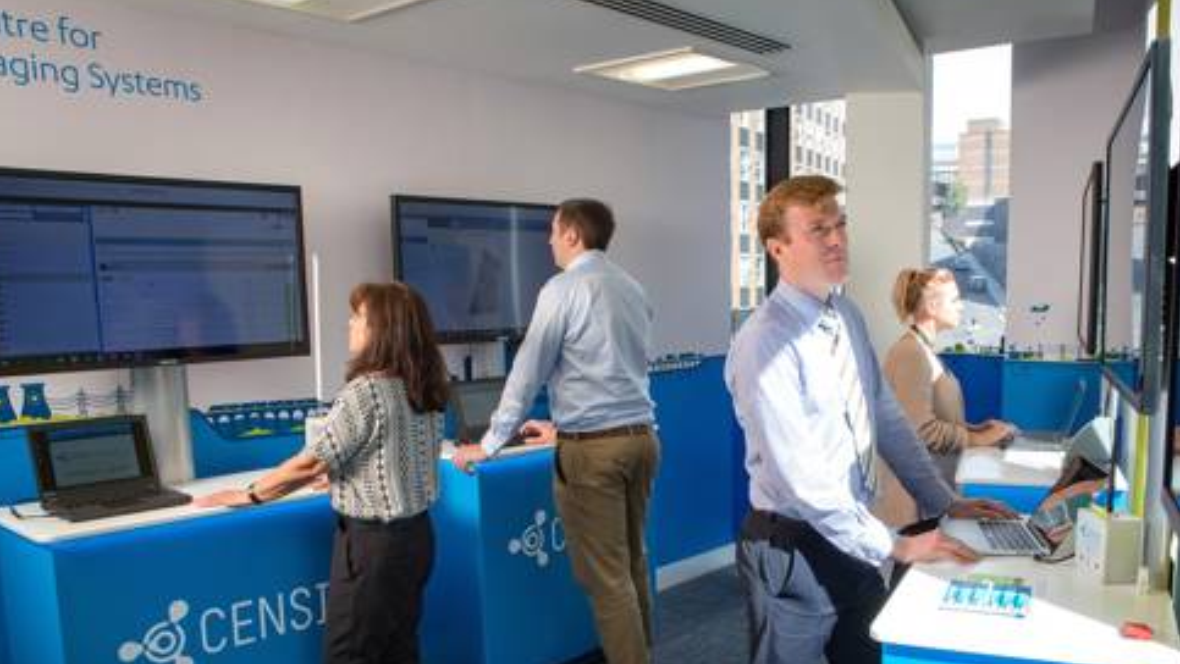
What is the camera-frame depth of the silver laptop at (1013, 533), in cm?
239.3
